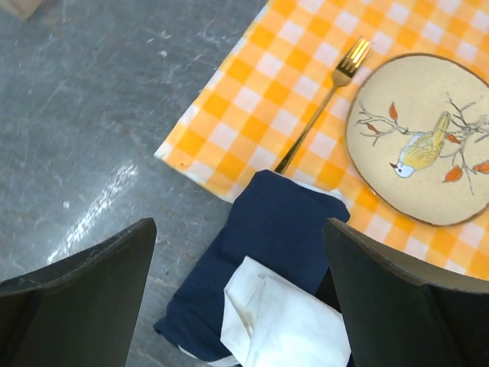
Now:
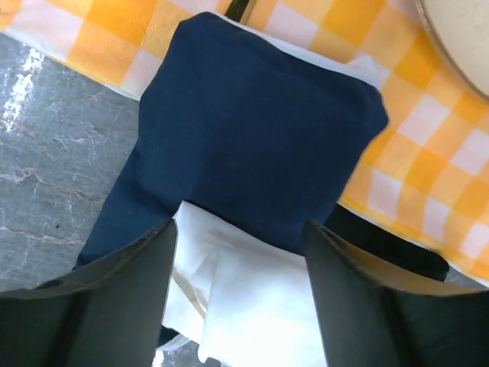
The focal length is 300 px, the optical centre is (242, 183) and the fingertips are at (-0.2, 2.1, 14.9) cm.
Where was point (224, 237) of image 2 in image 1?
[268, 276]
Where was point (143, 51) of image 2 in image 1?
[236, 183]
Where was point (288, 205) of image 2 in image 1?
[303, 259]
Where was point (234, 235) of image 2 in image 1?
[274, 275]
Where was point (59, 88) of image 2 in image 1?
[193, 197]
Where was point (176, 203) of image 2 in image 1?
[241, 258]
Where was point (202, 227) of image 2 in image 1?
[255, 271]
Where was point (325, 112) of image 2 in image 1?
[319, 209]
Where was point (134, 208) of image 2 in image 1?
[216, 261]
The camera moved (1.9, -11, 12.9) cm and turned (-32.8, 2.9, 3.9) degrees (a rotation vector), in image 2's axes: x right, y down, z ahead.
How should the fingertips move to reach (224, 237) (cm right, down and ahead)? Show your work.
In image 1: (268, 276)
Lens distortion: small
With the camera's turn undone = (268, 276) rotated by (32.8, -2.9, -3.9) degrees = (252, 98)
Disparity in y = 98 - 237 = -139 px
Pixels from centre = 98 - 183 = -85 px
Depth = (focal length * move down - pixels from centre * move ahead) / disparity = (300 * (-11) - (-85) * 12.9) / (-139) = (-3300 - (-1096.5)) / (-139) = -2203.5 / (-139) = 15.9 cm
Right of the camera = (x - centre x) * depth / focal length = (224 - 242) * 15.9 / 300 = -1.0 cm
Down from the camera = (y - centre y) * depth / focal length = (237 - 183) * 15.9 / 300 = 2.9 cm
Offset = (right, down, depth) - fingertips = (-1.0, 2.9, 15.9) - (-0.2, 2.1, 14.9) = (-0.8, 0.8, 1.0) cm
Between the fingers? maybe
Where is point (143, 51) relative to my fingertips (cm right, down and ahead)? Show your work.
In image 1: (236, 183)
Lens distortion: small
With the camera's turn undone = (236, 183) rotated by (32.8, -2.9, -3.9) degrees = (211, -9)
Disparity in x = 211 - 143 = 68 px
Pixels from centre = 211 - 242 = -31 px
Depth = (focal length * move right - pixels from centre * move ahead) / disparity = (300 * 1.9 - (-31) * 12.9) / 68 = (570 - (-399.9)) / 68 = 969.9 / 68 = 14.3 cm
Right of the camera = (x - centre x) * depth / focal length = (143 - 242) * 14.3 / 300 = -4.7 cm
Down from the camera = (y - centre y) * depth / focal length = (51 - 183) * 14.3 / 300 = -6.3 cm
Offset = (right, down, depth) - fingertips = (-4.7, -6.3, 14.3) - (-0.2, 2.1, 14.9) = (-4.5, -8.4, -0.6) cm
Between the fingers? no
